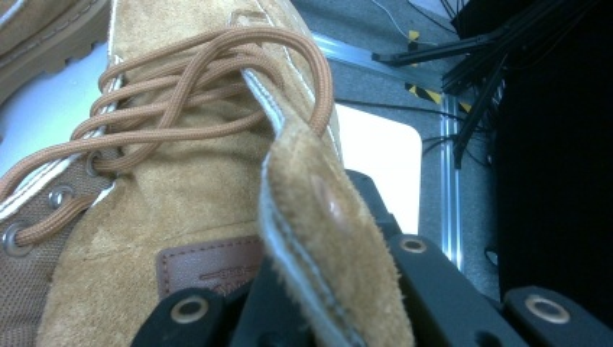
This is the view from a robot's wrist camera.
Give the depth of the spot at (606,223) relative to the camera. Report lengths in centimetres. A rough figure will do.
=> Maybe 87 centimetres.
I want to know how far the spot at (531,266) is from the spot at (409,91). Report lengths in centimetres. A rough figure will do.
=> About 81 centimetres, straight-line.
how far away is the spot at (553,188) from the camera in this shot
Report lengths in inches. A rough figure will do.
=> Close to 41 inches.
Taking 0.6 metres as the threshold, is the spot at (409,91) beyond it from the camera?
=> Yes.
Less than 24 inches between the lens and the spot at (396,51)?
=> No.
